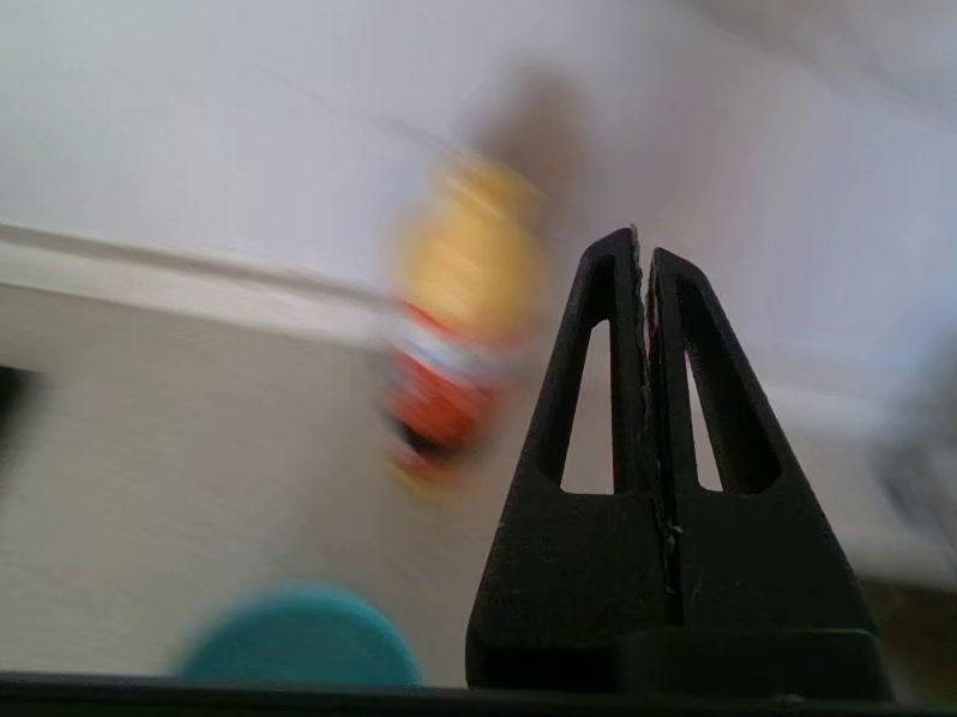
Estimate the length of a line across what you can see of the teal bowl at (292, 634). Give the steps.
Physical span ≈ 9.5 cm
Edge pixels: (202, 633), (405, 636)
Span in the image = √((405 − 202)² + (636 − 633)²) = 203 px
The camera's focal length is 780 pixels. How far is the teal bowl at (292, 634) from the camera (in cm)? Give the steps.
Distance from the camera = focal length × physical span ÷ span in the image = 780 × 9.5 ÷ 203 = 36.5 cm
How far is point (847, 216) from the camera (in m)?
0.37
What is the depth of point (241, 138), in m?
0.37
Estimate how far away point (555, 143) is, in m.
0.35
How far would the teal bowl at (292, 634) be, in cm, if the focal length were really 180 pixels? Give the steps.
Distance from the camera = focal length × physical span ÷ span in the image = 180 × 9.5 ÷ 203 = 8.4 cm
